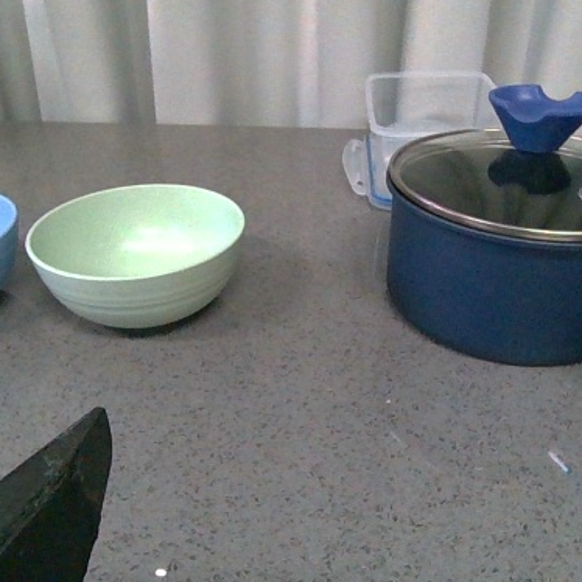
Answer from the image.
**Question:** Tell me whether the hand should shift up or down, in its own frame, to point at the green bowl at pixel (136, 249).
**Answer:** down

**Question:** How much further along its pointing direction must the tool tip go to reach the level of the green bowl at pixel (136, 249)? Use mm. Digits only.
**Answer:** 326

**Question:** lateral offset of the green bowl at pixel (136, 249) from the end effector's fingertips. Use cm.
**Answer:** 13.0 to the left

